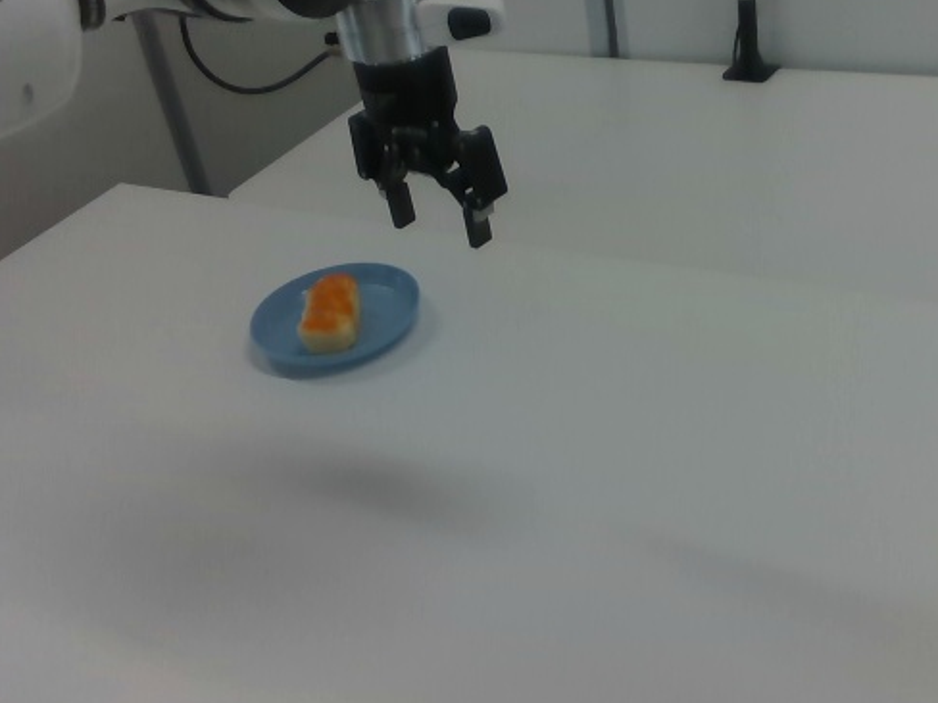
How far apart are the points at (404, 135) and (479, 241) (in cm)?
10.5
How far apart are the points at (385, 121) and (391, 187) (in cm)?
10.0
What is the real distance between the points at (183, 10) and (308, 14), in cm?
11.1
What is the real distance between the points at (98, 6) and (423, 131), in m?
0.257
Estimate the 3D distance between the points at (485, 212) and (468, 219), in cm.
1.6
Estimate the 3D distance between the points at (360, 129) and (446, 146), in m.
0.098
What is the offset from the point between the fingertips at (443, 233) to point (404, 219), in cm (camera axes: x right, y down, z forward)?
-3.6, -1.3, 2.2
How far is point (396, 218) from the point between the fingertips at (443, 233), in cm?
4.6
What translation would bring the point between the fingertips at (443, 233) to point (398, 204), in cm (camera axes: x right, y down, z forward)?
-4.0, -2.6, 1.2
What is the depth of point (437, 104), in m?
0.910
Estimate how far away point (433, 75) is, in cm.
90.0
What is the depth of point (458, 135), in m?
0.914
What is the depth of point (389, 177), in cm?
98.2
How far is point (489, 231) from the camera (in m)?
0.962
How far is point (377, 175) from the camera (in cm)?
99.5
